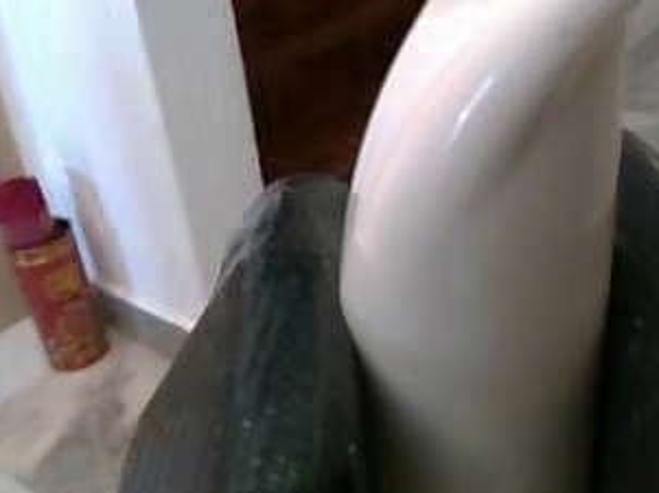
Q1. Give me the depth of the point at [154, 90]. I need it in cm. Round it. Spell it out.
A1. one hundred four centimetres

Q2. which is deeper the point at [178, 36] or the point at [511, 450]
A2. the point at [178, 36]

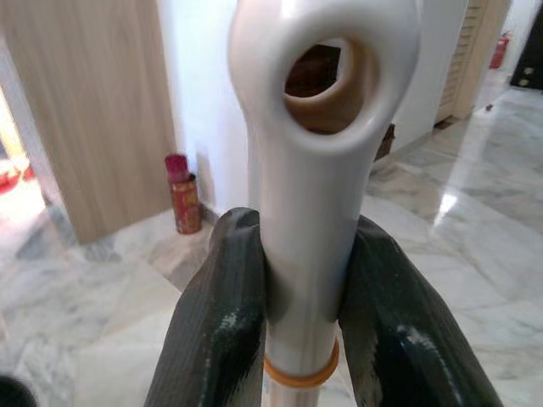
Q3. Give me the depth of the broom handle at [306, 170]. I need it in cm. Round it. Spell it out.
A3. six centimetres

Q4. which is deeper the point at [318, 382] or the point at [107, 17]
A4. the point at [107, 17]

